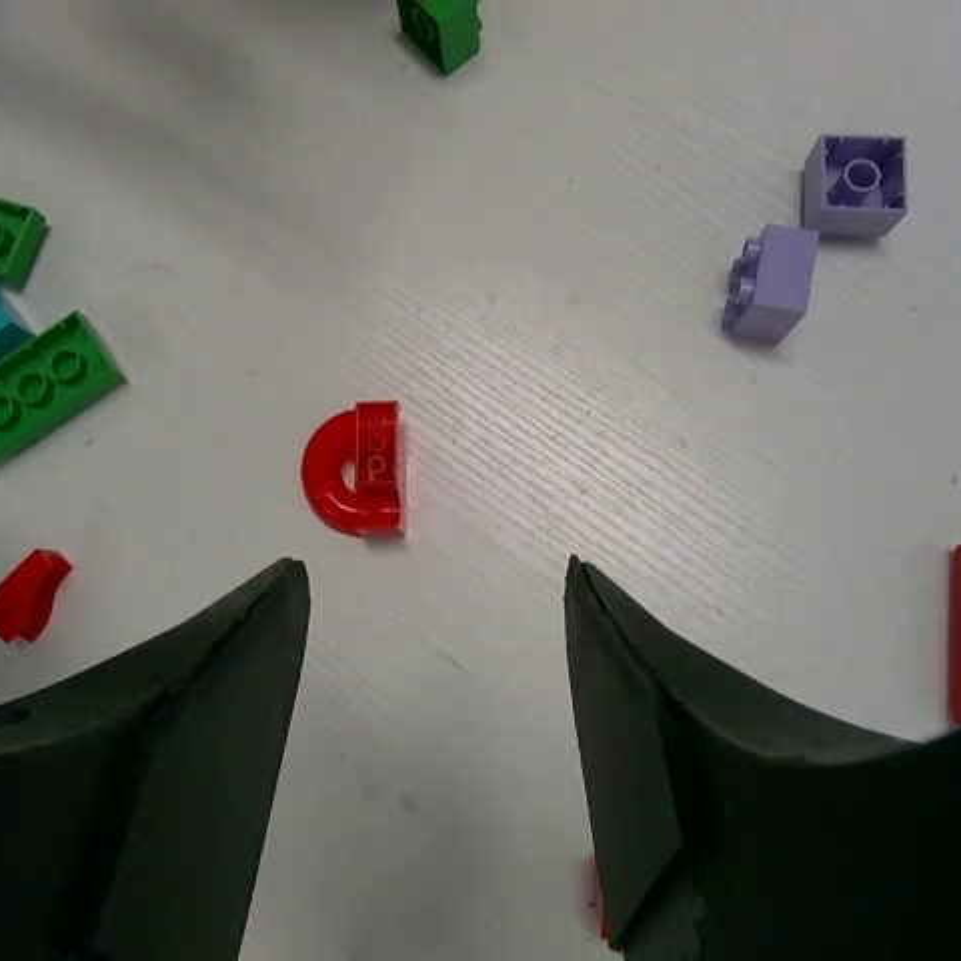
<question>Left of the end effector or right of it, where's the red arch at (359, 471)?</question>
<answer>Left</answer>
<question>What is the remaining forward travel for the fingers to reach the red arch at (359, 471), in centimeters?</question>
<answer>10.8cm</answer>
